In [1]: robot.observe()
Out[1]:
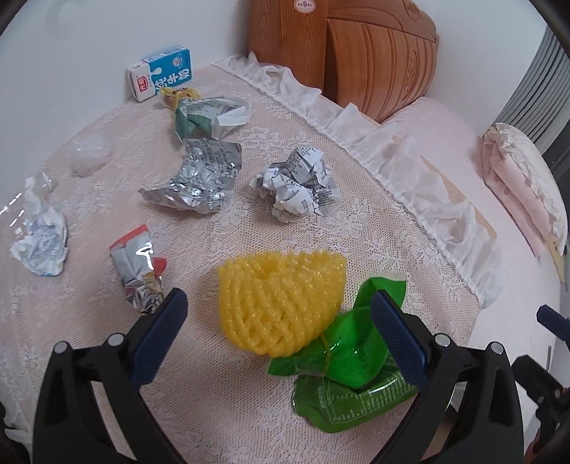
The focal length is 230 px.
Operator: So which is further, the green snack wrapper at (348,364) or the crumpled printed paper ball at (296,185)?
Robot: The crumpled printed paper ball.
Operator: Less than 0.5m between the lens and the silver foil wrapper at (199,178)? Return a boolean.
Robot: True
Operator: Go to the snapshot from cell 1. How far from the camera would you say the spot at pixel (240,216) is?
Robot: 0.193m.
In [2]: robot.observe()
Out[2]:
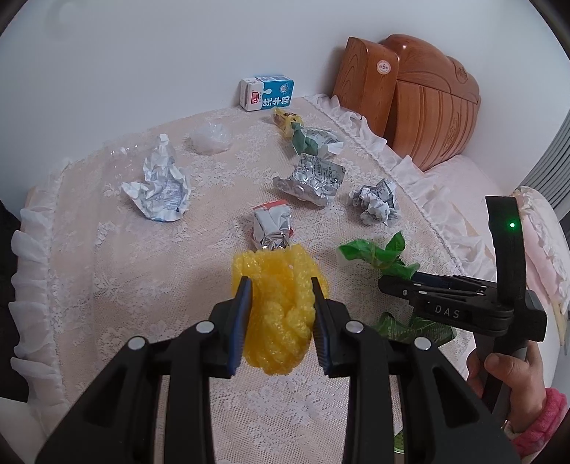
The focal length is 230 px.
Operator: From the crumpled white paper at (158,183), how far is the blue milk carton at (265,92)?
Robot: 0.283m.
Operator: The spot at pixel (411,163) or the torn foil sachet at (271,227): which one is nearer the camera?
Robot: The torn foil sachet at (271,227).
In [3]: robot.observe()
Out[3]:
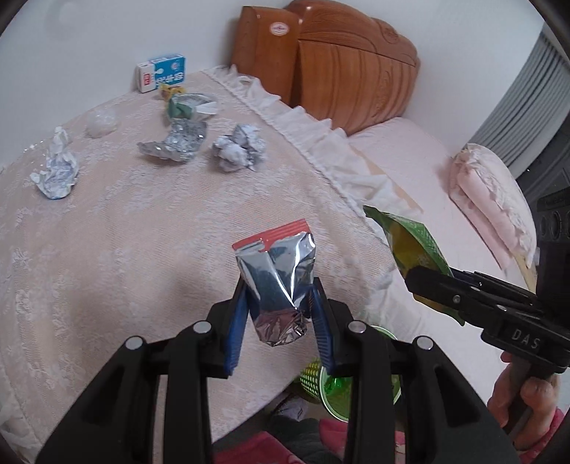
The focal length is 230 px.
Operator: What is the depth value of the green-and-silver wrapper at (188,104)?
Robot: 0.295m.
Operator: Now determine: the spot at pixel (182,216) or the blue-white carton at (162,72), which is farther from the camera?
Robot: The blue-white carton at (162,72).
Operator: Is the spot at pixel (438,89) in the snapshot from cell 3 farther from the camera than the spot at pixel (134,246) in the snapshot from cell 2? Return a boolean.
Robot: True
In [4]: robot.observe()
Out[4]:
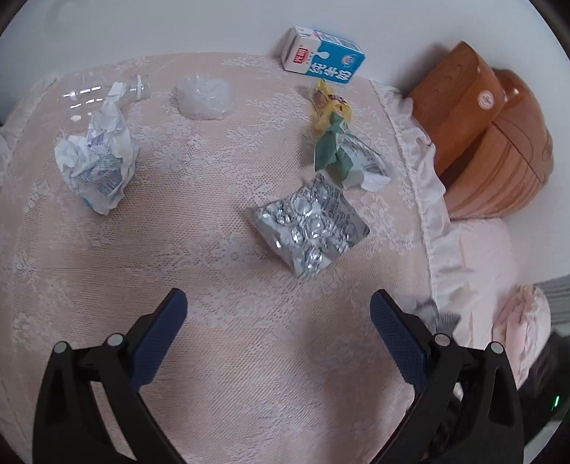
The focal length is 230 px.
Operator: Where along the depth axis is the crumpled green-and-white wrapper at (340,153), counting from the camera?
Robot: 0.197m.
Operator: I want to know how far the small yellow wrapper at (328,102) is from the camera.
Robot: 0.226m.
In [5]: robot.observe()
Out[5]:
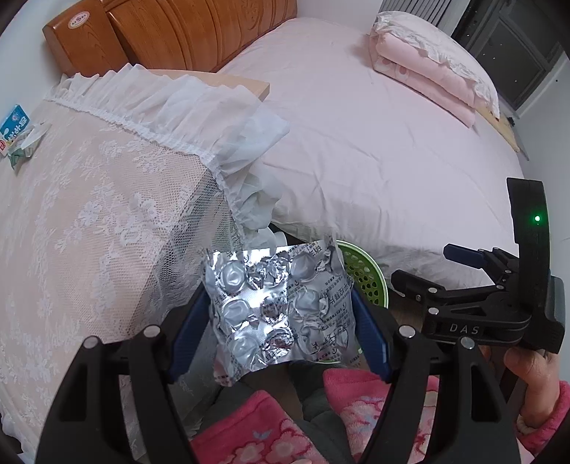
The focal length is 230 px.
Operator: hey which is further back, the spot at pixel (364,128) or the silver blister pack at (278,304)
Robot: The spot at pixel (364,128).
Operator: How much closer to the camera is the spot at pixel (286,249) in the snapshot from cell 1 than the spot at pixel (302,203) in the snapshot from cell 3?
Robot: 0.096m.
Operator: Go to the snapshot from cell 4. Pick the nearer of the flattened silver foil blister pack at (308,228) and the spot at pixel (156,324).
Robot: The spot at pixel (156,324).
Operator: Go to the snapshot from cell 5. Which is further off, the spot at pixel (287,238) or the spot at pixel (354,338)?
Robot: The spot at pixel (287,238).
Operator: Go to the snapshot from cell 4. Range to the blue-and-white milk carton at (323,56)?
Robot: 0.232m.
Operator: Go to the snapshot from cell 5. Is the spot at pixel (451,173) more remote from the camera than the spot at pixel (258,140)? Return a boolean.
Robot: True
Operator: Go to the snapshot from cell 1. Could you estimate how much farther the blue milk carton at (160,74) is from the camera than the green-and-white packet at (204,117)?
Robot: 0.047m.
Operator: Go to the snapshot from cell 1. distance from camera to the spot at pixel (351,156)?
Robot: 0.239m.
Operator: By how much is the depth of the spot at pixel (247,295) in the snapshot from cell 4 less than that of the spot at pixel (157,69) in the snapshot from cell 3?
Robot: 0.147m.
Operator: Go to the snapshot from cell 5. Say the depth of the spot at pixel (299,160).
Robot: 0.571m.
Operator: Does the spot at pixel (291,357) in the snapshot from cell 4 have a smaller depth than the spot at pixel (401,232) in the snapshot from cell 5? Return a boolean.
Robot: True
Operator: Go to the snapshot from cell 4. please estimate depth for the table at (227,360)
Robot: 0.150m.
